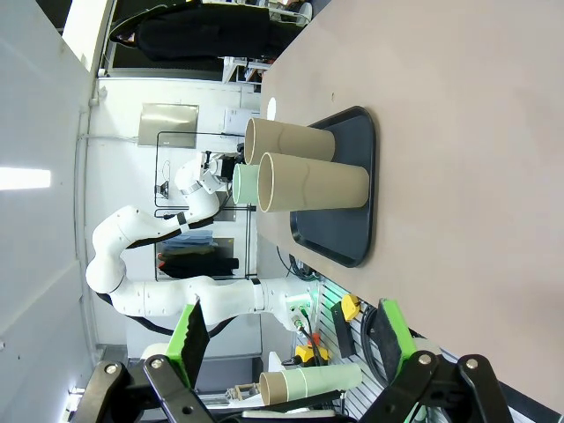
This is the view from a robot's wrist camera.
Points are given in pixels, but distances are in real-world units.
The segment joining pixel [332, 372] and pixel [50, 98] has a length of 3568 mm.
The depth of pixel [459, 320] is 303 mm.
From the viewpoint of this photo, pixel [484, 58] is 258 mm away.
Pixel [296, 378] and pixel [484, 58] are 702 mm apart.
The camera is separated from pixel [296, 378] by 679 mm.
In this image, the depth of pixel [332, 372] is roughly 715 mm.
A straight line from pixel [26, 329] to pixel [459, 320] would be 3234 mm long.
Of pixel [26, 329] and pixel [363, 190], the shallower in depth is pixel [363, 190].
